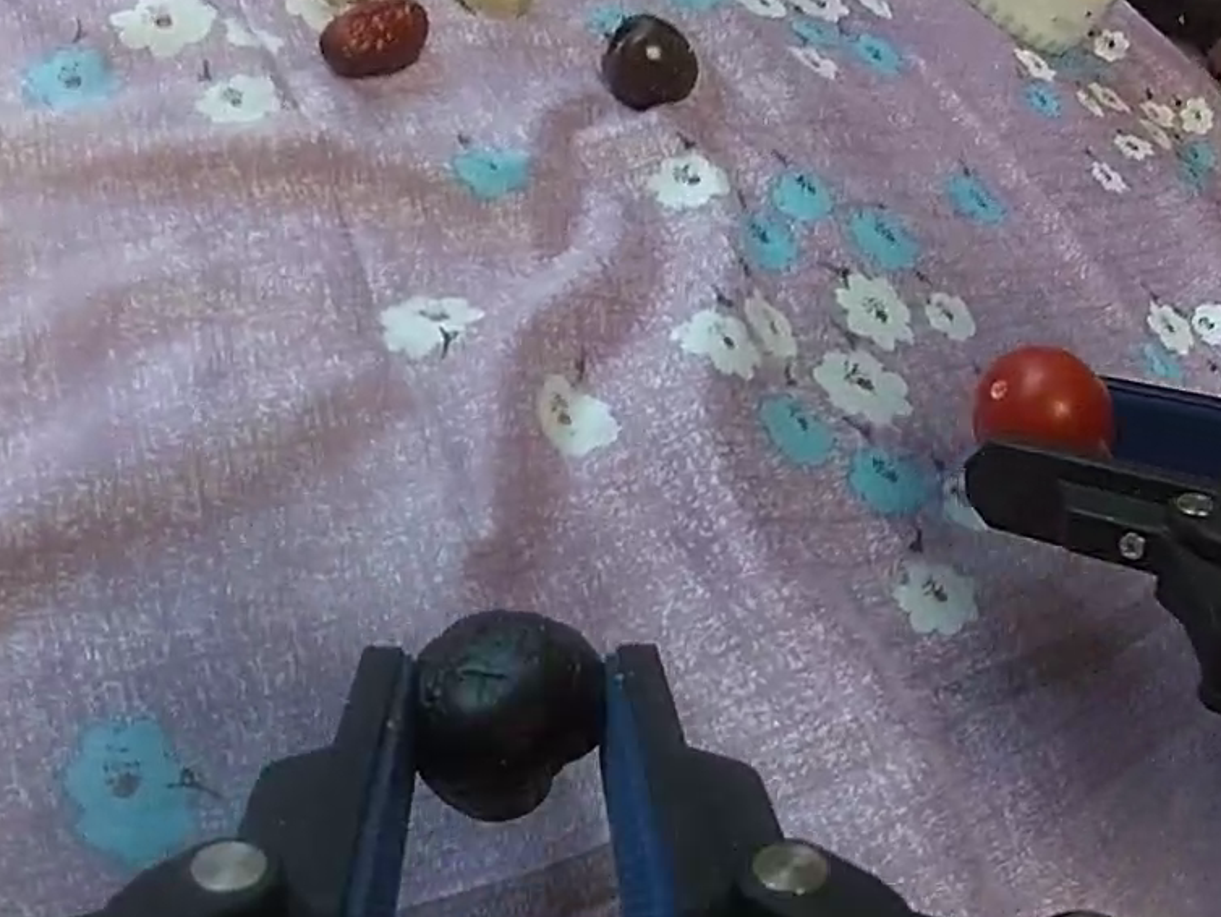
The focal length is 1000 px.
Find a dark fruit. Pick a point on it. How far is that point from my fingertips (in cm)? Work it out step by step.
Where the fingertips would meet: pixel (499, 677), depth ≈ 13.1 cm
Dark fruit: pixel (514, 687), depth ≈ 11.1 cm
Forward = object depth − fingertip depth = 11.1 − 13.1 = -2.0 cm
Right of the fingertips ≈ 0.2 cm
Down from the fingertips ≈ -0.4 cm
Straight-line distance = √(forward² + right² + down²) = √((-2.0)² + 0.2² + (-0.4)²) = 2.0 cm
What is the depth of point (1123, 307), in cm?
28.6
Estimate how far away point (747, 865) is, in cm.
7.9
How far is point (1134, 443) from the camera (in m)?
0.178
